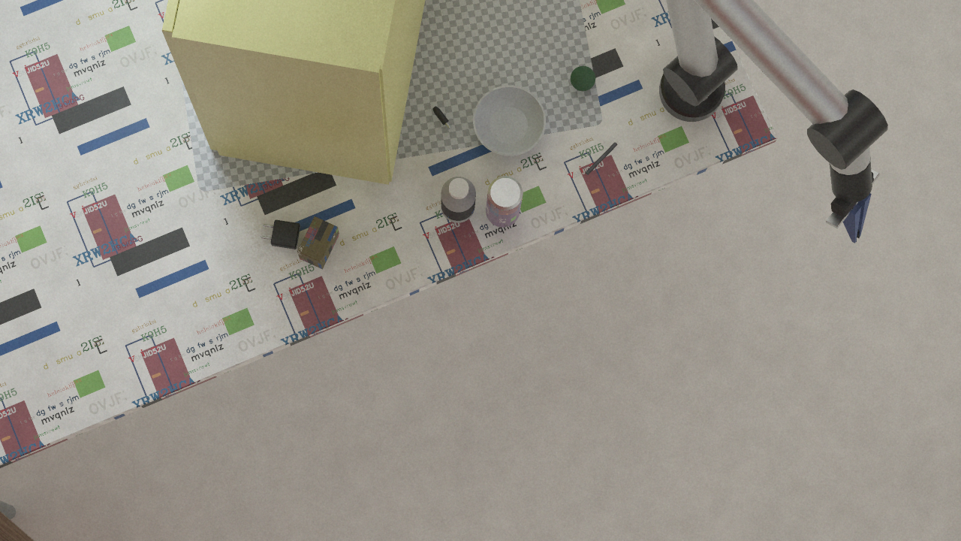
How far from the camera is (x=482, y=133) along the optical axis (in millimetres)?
3455

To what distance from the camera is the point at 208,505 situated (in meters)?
4.139

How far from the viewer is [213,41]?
2.831 m

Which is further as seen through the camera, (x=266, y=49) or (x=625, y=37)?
(x=625, y=37)

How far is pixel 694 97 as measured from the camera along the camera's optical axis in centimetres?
334.1

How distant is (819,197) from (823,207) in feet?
0.073

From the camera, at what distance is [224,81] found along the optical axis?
3006 millimetres

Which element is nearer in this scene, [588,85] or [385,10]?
[385,10]

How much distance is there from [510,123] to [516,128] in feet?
0.045

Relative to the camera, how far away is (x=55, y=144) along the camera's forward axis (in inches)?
136.06

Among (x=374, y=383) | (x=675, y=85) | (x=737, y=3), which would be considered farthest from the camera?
(x=374, y=383)

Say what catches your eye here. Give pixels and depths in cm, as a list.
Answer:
- ball (582, 78): 345.2 cm
- box (318, 243): 337.5 cm

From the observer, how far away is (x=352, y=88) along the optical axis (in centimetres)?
292.5

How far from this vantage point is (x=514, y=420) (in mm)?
4181

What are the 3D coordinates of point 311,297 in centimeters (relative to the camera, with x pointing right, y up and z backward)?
(-26.2, -4.1, -341.9)

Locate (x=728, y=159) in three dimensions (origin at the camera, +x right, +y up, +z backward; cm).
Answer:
(39.2, 17.5, -348.4)

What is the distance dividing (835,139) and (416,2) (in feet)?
2.185

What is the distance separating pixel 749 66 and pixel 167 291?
1.425 meters
